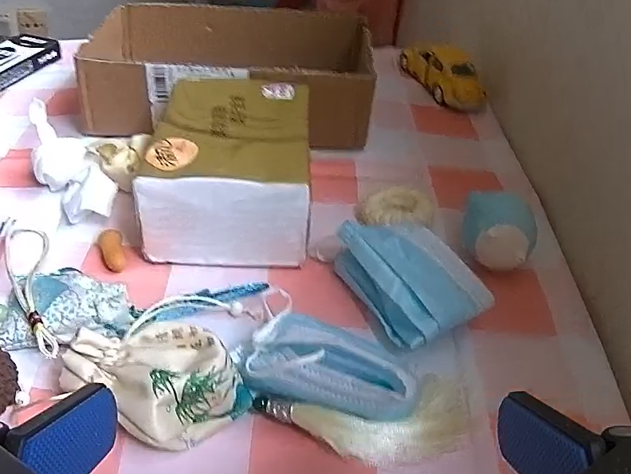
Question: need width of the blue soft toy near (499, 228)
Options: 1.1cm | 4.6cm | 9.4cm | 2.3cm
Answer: 4.6cm

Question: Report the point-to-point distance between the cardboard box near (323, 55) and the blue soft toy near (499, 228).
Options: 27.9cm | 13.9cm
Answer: 27.9cm

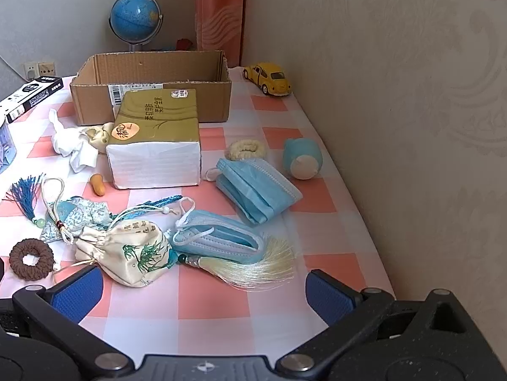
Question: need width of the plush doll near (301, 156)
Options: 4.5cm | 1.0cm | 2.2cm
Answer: 4.5cm

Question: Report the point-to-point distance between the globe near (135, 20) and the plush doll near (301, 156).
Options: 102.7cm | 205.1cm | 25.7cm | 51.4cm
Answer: 102.7cm

